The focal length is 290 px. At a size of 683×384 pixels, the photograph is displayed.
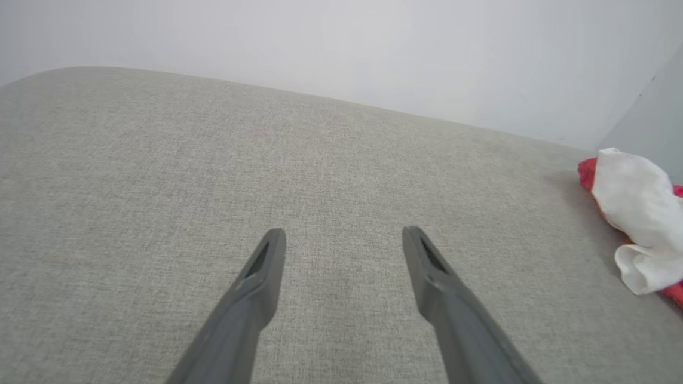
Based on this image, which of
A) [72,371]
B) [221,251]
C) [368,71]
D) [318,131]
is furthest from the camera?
[368,71]

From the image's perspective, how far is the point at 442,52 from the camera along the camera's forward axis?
1.694 feet

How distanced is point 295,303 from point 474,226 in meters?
0.150

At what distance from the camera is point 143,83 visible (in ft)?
1.084

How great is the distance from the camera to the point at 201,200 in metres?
0.201

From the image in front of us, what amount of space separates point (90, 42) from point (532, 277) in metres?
0.675

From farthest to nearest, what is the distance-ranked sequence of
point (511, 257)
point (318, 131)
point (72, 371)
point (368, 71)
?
point (368, 71), point (318, 131), point (511, 257), point (72, 371)

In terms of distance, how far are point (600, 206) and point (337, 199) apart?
0.805ft

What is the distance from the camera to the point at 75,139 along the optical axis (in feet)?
0.762

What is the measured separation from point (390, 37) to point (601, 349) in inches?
19.20

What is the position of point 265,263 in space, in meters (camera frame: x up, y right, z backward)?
(-0.021, -0.023, -0.088)

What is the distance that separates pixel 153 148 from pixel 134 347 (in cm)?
15.8

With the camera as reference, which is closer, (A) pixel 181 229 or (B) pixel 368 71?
(A) pixel 181 229

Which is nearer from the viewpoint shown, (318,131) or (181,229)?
(181,229)

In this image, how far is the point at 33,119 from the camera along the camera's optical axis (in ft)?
0.817

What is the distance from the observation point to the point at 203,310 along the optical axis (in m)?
0.149

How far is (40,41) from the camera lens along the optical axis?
45.9 cm

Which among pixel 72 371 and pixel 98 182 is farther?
pixel 98 182

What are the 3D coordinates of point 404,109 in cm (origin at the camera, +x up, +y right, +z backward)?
(16.2, 12.4, -58.1)

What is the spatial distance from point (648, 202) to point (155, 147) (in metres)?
0.395

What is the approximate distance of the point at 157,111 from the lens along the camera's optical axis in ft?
0.931

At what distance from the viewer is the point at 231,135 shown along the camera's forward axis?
0.879 feet

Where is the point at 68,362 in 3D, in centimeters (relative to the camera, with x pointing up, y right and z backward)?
(-7.5, -12.0, -12.5)
